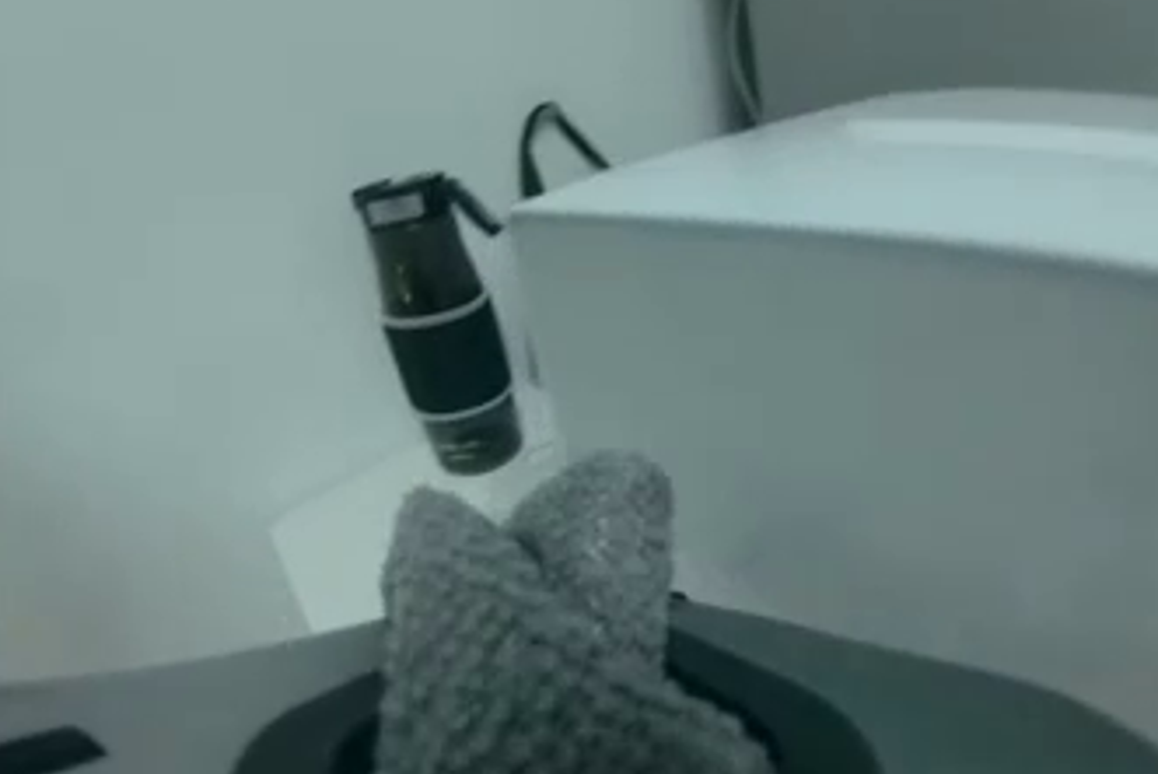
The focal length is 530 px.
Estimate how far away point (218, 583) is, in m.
0.40
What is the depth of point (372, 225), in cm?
38.4
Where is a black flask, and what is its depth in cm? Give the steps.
Pixel: (442, 330)
Opposite edges: (415, 175), (487, 472)
Size in pixels = √((487 − 415)² + (472 − 175)²) = 306 px
True size ≈ 24.2 cm
Distance = focal length × true size ÷ size in pixels = 530 × 24.2 ÷ 306 = 41.9 cm
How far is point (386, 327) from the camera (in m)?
0.40
